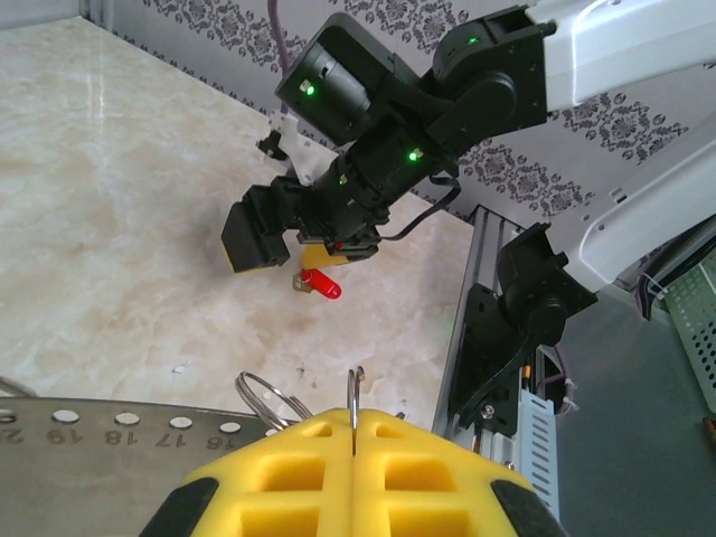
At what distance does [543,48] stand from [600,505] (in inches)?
15.58

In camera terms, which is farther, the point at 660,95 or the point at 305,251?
the point at 660,95

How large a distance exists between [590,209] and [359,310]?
237mm

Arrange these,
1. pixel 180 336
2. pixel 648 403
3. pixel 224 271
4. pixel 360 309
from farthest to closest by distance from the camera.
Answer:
pixel 648 403 → pixel 360 309 → pixel 224 271 → pixel 180 336

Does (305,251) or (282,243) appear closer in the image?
(282,243)

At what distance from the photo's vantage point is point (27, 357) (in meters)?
0.315

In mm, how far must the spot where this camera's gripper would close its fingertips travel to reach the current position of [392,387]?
330

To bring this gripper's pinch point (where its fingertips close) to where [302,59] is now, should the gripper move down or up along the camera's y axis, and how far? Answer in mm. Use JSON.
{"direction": "up", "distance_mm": 166}

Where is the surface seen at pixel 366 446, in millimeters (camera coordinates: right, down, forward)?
(3, 29, 74)

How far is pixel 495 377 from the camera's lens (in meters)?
0.442

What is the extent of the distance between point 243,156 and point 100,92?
0.664 feet

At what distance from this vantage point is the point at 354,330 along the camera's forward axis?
17.51 inches

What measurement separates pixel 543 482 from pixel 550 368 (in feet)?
0.490

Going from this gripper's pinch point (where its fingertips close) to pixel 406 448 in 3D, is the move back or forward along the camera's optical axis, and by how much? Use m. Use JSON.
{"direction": "back", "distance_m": 0.020}

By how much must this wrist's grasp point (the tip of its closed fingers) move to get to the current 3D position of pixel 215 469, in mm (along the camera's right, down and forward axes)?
(-22, -4, -26)

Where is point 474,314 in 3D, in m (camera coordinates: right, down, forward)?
(0.144, 0.049, 0.511)

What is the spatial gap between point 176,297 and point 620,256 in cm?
38.3

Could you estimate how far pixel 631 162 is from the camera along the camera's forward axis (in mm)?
621

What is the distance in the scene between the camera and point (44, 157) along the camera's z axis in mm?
455

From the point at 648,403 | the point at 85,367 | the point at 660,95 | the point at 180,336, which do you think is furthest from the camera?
the point at 660,95

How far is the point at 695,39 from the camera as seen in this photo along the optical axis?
0.254 m

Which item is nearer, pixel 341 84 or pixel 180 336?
pixel 341 84

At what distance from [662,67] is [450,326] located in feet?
1.020

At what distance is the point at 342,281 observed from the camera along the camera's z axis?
490 millimetres

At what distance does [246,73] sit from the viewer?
2.407 ft

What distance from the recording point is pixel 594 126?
61.0 cm

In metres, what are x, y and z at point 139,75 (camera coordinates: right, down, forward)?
(-0.307, -0.286, 0.634)
